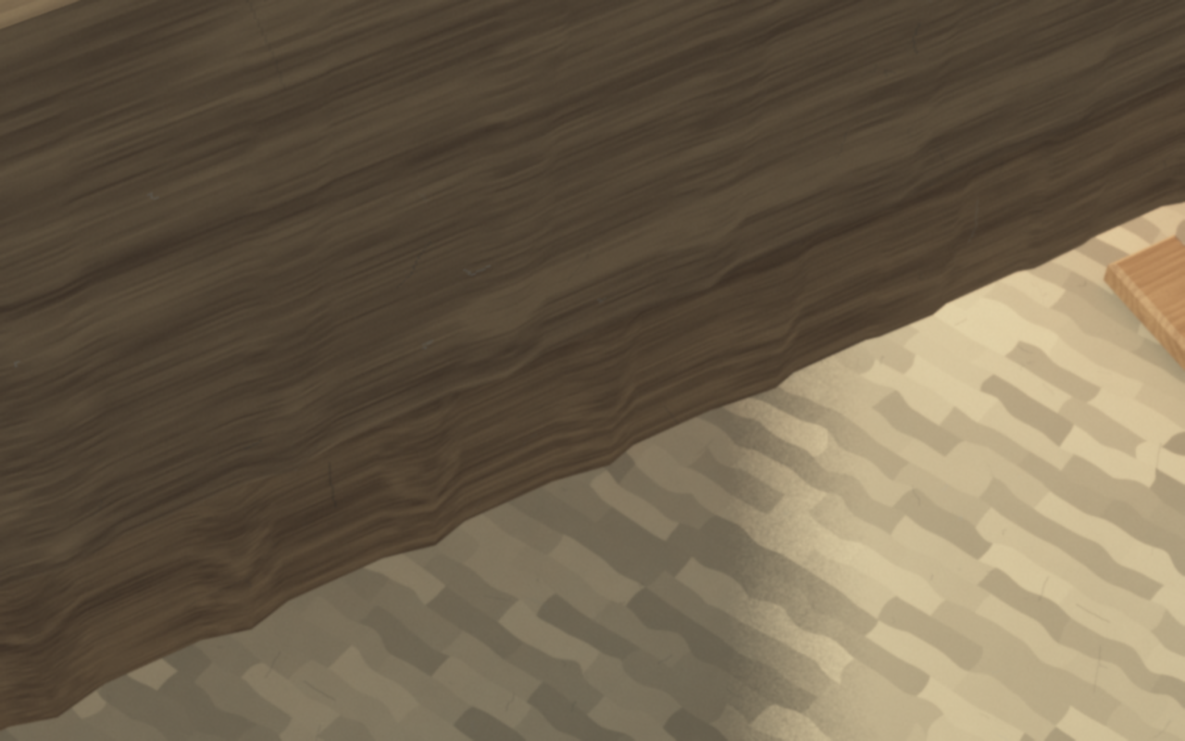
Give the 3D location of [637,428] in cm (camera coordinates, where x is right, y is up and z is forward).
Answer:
(1.2, -1.6, 75.6)

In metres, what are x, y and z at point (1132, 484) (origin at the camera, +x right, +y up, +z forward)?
(0.181, -0.038, 0.924)

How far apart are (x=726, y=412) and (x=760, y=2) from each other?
0.363 metres

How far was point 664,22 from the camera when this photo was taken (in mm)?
574

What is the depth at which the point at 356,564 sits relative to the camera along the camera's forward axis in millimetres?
730

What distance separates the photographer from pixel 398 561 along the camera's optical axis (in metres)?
0.892

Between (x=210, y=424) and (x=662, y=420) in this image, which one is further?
(x=662, y=420)

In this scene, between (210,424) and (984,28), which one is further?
(984,28)

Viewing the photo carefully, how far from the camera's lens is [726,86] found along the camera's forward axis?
1.966 ft

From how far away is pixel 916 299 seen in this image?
784 millimetres

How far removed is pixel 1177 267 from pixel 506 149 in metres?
0.453

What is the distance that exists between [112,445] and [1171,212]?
531 millimetres

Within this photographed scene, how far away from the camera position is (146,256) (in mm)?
539

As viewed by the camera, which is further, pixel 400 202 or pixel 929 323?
pixel 929 323

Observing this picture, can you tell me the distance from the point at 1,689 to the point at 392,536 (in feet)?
0.360

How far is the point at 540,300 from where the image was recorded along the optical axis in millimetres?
620

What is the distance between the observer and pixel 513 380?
0.704m

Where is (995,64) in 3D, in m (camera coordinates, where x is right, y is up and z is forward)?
(0.095, 0.072, 0.651)

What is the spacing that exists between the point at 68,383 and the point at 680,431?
0.401 meters

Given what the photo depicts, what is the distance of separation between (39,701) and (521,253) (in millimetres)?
188

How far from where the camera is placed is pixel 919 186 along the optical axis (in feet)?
2.200

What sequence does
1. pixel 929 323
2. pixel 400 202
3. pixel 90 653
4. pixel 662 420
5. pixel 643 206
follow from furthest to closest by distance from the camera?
pixel 929 323
pixel 662 420
pixel 90 653
pixel 643 206
pixel 400 202

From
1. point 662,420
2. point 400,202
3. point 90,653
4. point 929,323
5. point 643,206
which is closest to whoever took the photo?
point 400,202
